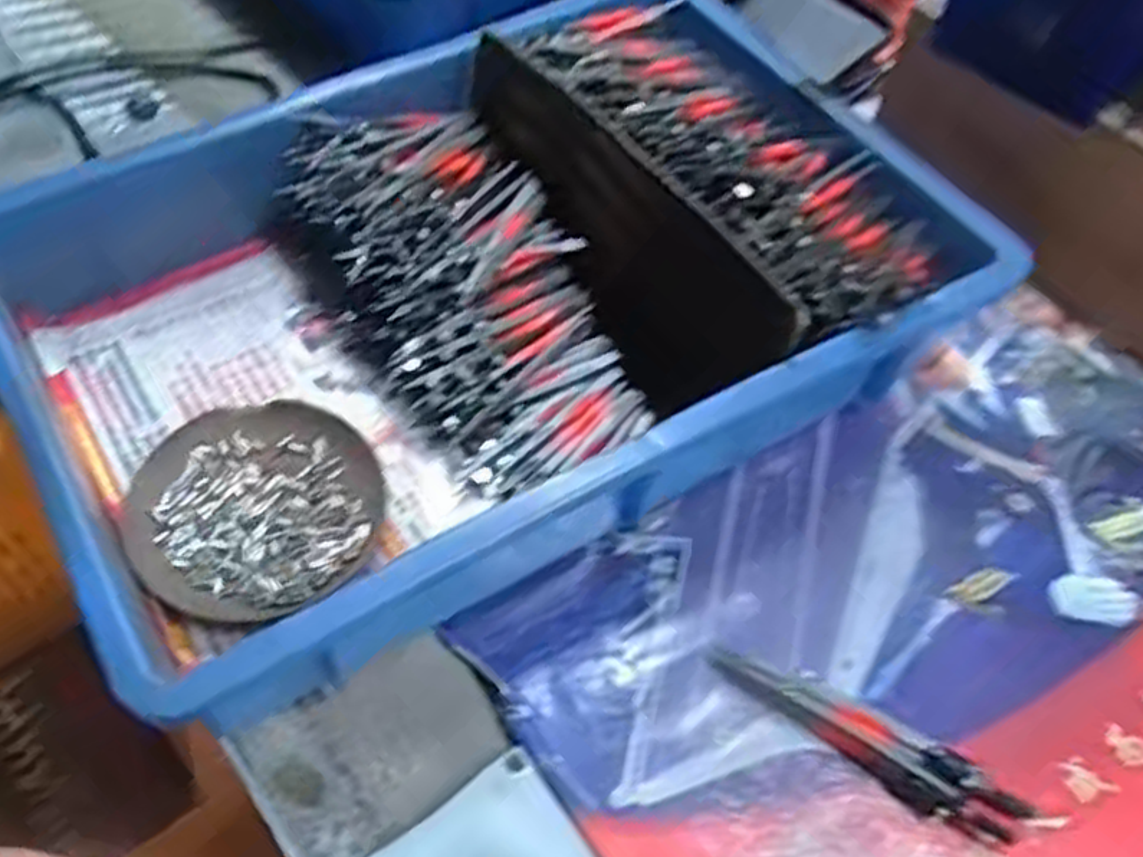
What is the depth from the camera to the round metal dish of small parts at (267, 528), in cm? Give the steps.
Edge pixels: (116, 518), (385, 516)
True size parallel to the image plane ≈ 12.4 cm
Apparent size = √((385 - 116)² + (518 - 516)²) = 269 px
Focal length ≈ 990 px
Distance = focal length · true size / apparent size = 990 · 12.4 / 269 = 45.6 cm
